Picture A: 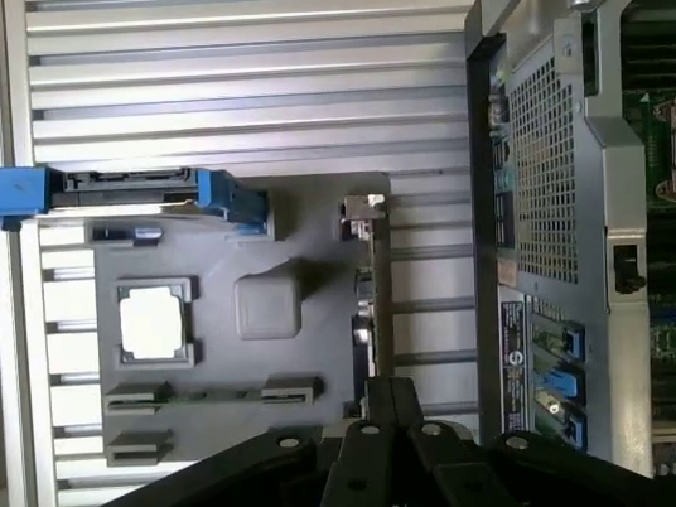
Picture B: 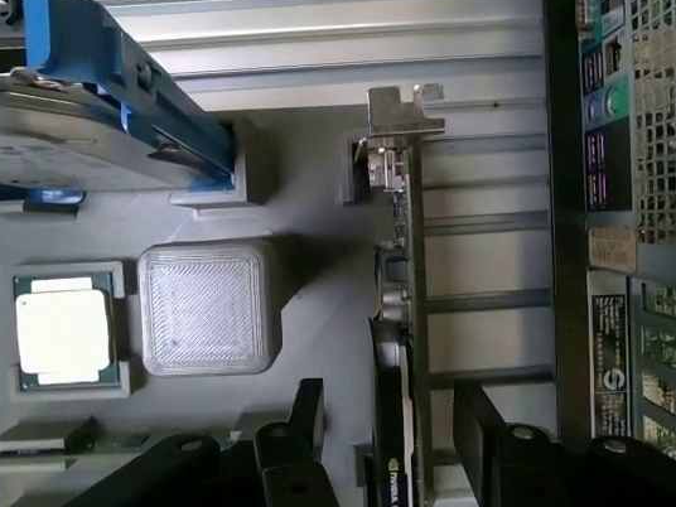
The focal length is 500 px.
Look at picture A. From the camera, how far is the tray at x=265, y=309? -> approximately 0.226 meters
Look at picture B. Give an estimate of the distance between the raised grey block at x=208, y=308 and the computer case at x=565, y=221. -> approximately 0.184 meters
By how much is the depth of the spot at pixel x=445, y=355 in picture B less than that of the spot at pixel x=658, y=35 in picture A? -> 0.082 meters
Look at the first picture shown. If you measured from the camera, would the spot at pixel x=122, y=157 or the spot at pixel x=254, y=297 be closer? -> the spot at pixel x=254, y=297
